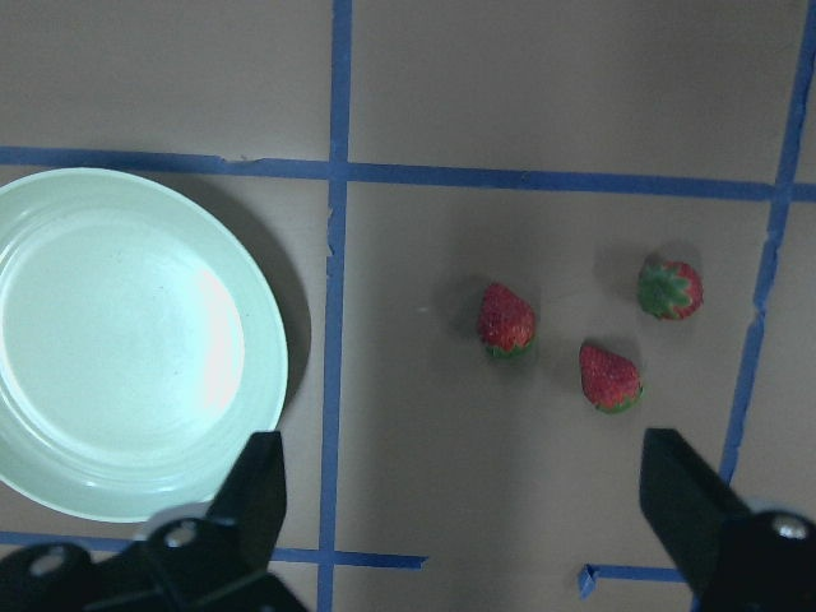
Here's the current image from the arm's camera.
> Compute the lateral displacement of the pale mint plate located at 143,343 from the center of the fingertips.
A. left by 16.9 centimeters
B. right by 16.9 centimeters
A
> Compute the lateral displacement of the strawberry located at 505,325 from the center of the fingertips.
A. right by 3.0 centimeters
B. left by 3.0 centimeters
A
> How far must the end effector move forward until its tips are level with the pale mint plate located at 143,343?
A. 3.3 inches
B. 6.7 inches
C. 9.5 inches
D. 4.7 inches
B
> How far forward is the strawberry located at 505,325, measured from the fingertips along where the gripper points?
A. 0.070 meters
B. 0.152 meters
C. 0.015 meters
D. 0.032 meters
B
